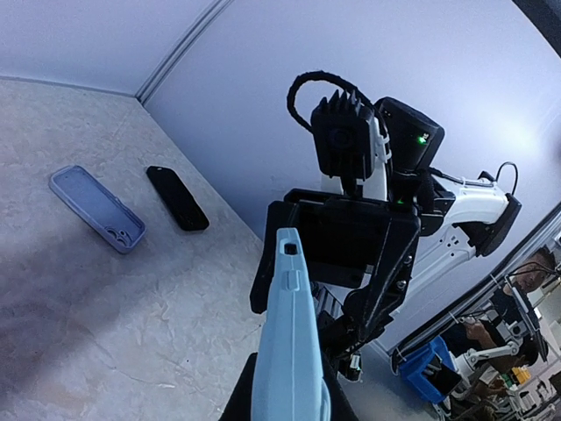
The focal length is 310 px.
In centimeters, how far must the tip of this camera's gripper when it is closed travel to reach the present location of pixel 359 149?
12.7

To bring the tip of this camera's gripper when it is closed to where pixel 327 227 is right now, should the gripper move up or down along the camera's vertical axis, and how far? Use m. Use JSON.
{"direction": "up", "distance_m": 0.039}

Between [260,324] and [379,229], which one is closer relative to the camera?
[379,229]

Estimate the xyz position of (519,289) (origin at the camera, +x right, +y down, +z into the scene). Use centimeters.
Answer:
(58.3, 19.3, 58.6)

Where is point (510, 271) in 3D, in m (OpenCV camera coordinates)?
(0.592, 0.156, 0.639)

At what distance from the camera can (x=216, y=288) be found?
1.534 feet

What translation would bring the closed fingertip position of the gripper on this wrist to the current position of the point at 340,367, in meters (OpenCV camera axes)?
(0.115, 0.255, 0.455)

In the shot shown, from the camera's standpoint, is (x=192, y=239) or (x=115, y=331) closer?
(x=115, y=331)

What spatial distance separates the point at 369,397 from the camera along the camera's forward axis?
0.535 m

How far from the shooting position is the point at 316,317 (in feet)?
2.100

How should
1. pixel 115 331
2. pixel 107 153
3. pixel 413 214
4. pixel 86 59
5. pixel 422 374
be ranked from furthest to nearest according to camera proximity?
pixel 422 374 → pixel 86 59 → pixel 107 153 → pixel 115 331 → pixel 413 214

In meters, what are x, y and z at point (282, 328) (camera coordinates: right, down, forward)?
(0.000, 0.027, 0.069)

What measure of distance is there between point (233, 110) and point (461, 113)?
1.855 ft

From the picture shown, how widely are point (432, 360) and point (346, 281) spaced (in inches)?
29.03

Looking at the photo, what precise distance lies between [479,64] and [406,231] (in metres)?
0.684

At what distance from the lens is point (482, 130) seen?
0.618 metres

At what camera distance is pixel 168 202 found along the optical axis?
0.522 meters

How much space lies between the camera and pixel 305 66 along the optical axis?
69.5 centimetres

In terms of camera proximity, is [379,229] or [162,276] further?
[162,276]

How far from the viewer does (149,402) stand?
24.7cm

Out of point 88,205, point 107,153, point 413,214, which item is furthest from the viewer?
point 107,153

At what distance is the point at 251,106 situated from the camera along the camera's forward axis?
0.745m

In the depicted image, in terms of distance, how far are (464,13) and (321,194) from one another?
2.388 ft

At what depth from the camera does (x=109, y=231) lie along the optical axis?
368mm

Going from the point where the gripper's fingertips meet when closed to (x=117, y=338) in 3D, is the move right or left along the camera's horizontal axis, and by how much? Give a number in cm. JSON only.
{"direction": "left", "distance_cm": 17.4}

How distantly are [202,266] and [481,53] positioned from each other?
2.582 feet

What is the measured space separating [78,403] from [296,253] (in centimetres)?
24.3
